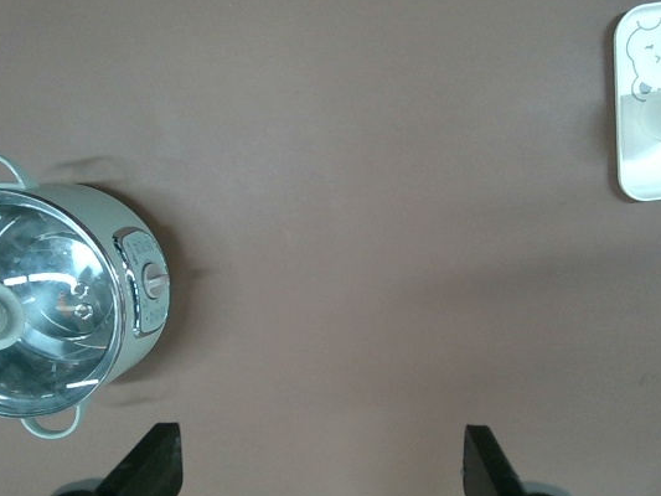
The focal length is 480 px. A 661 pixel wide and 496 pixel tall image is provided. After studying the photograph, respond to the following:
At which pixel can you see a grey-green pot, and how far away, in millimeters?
(45,303), 557 millimeters

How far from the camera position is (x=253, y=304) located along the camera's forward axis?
0.62m

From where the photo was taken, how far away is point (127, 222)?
0.56 metres

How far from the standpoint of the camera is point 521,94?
1.856 feet

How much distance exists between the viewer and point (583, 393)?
605 millimetres

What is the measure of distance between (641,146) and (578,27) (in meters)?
0.16

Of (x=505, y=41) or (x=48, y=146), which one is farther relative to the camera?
(x=48, y=146)

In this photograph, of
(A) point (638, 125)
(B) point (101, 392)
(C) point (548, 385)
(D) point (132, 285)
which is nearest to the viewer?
(D) point (132, 285)

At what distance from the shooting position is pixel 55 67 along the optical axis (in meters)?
0.60

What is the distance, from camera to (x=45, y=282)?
0.55 metres

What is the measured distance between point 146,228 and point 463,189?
0.39 metres

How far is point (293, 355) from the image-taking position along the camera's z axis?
2.056 ft

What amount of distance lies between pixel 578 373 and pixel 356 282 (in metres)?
0.31

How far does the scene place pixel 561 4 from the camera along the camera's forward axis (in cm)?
55.0

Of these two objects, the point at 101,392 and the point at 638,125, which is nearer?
the point at 638,125

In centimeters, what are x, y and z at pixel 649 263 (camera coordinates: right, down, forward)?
(39.9, 1.9, 57.9)

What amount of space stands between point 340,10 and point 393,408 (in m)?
0.50

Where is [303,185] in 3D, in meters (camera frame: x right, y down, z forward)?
(-0.033, -0.076, 0.598)
